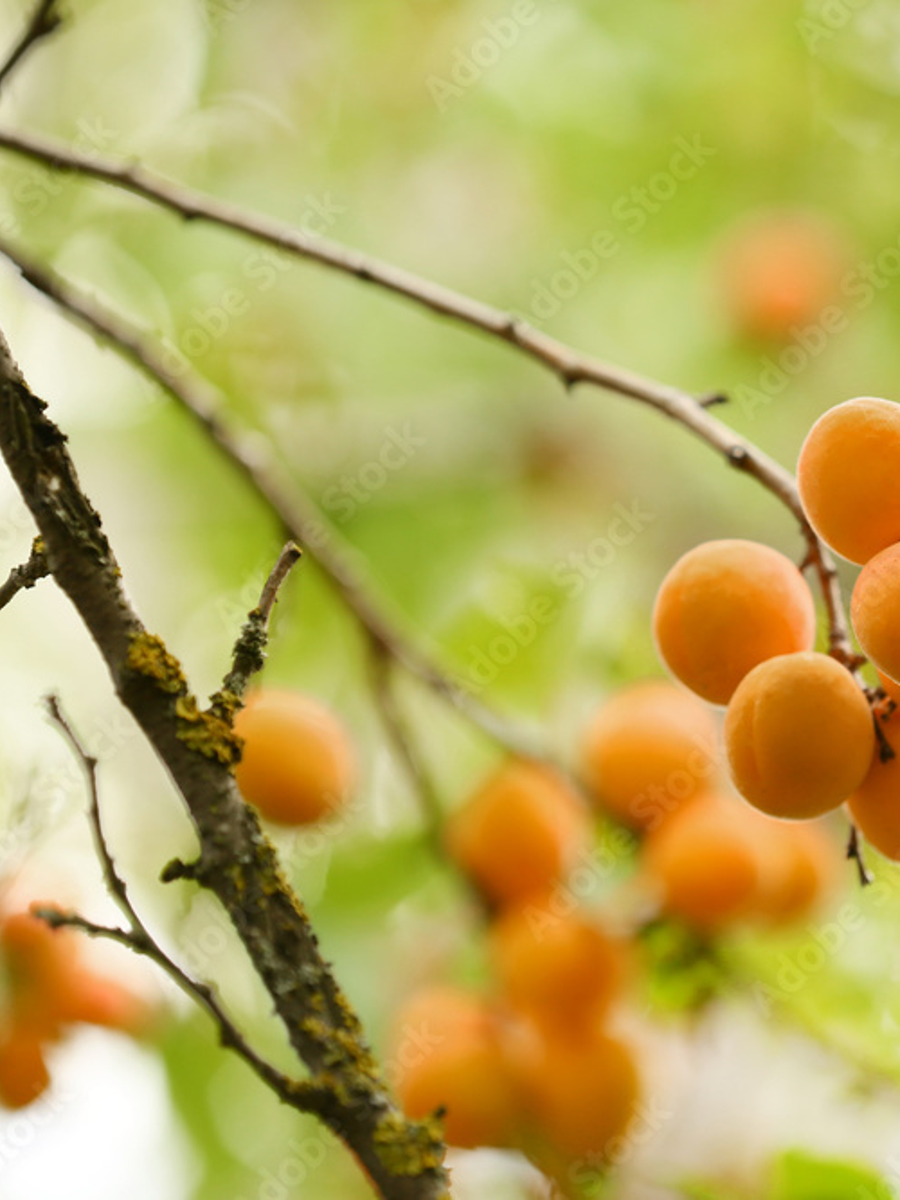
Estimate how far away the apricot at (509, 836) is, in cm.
179.9
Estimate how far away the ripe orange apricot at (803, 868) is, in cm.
182.5
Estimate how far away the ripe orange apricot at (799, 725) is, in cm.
159.4
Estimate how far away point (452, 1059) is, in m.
1.763
